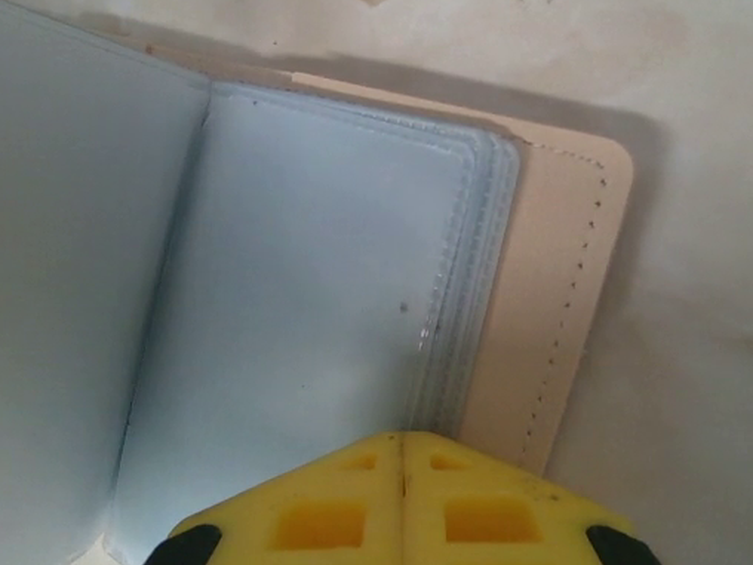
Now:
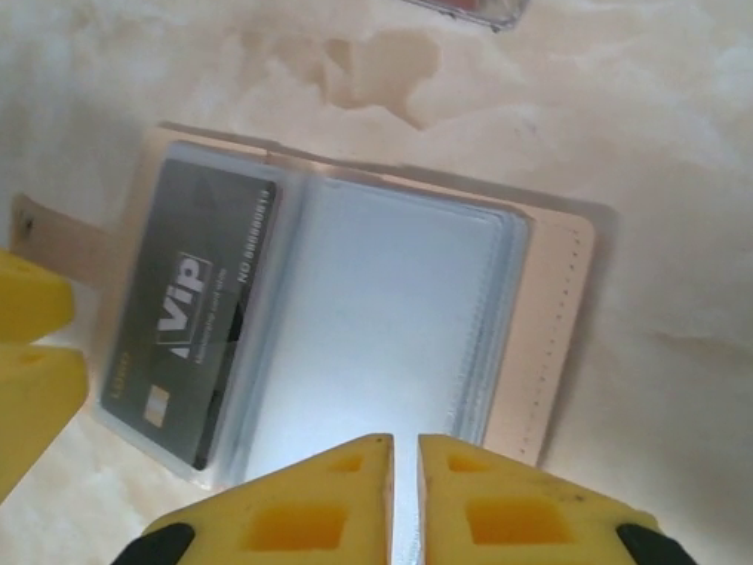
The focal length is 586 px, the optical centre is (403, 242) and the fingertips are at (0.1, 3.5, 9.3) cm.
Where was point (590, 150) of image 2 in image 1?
[645, 29]
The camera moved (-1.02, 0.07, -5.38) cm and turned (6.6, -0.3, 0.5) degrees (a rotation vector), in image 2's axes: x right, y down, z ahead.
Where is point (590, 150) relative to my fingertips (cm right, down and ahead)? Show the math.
In image 1: (645, 29)
Lens distortion: small
Corrected for the turn = (645, 29) rotated by (-6.6, 0.3, -0.5) degrees = (639, 100)
Parallax in y = 100 - 150 = -50 px
Pixels from centre = 100 - 242 = -142 px
Depth = (focal length * move down - pixels from centre * move ahead) / parallax = (586 * 0.07 - (-142) * (-5.38)) / (-50) = (41.02 - 763.96) / (-50) = -722.94 / (-50) = 14.5 cm
Right of the camera = (x - centre x) * depth / focal length = (590 - 403) * 14.5 / 586 = 4.6 cm
Down from the camera = (y - centre y) * depth / focal length = (150 - 242) * 14.5 / 586 = -2.3 cm
Offset = (right, down, depth) - fingertips = (4.6, -2.3, 14.5) - (0.1, 3.5, 9.3) = (4.5, -5.8, 5.2) cm
Between the fingers? no
